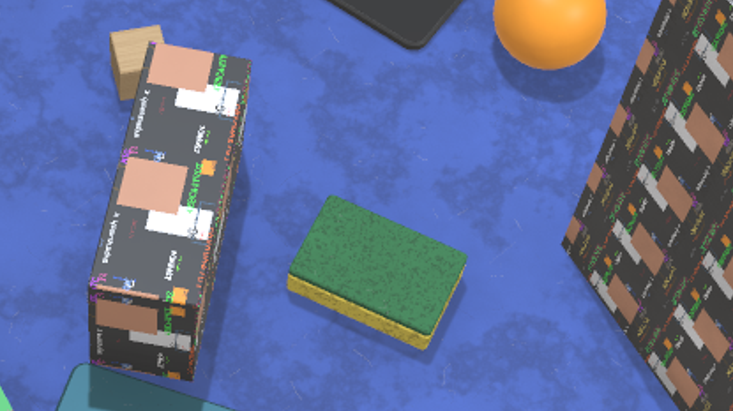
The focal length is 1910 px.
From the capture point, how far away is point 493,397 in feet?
3.675

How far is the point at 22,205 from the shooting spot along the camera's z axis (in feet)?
3.771

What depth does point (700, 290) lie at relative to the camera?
104.7 centimetres

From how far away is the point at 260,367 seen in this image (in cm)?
111.3

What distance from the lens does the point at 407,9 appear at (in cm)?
124.5

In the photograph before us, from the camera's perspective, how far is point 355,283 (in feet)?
3.673

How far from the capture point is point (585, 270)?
45.74 inches
